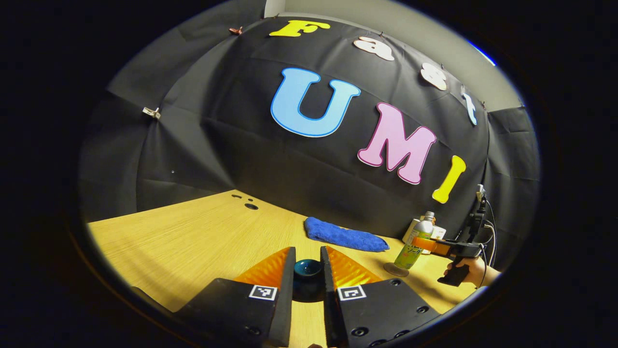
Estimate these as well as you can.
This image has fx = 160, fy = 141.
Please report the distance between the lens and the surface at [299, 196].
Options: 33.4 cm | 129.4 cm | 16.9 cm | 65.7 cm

65.7 cm

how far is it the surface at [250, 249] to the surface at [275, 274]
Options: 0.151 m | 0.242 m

0.242 m

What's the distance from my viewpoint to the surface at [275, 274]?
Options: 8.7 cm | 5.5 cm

8.7 cm

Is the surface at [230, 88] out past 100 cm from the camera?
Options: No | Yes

No

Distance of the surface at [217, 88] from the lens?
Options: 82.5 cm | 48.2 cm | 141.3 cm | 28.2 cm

48.2 cm

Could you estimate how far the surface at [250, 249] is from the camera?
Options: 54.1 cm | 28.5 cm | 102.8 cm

28.5 cm

